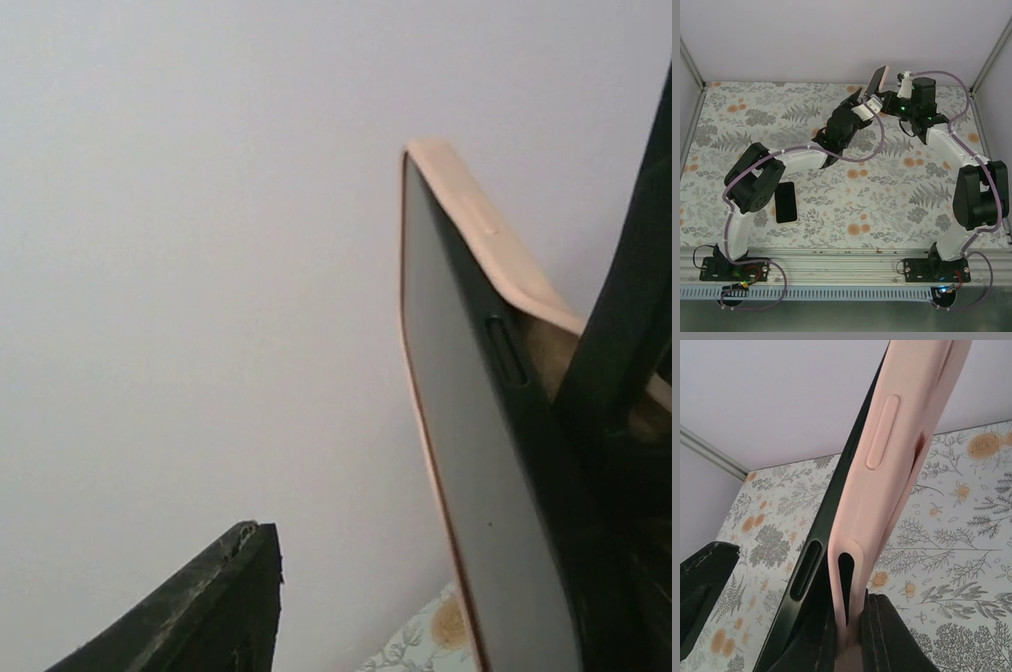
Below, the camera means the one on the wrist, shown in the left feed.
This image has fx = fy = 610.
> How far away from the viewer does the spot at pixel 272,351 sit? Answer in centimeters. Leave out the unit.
37.2
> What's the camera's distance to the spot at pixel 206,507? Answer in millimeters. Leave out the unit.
381
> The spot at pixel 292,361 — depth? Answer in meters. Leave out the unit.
0.376
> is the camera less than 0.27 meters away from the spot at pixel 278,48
No
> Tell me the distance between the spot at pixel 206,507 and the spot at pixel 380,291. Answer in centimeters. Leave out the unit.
17.0
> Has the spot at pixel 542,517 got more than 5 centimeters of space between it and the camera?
Yes
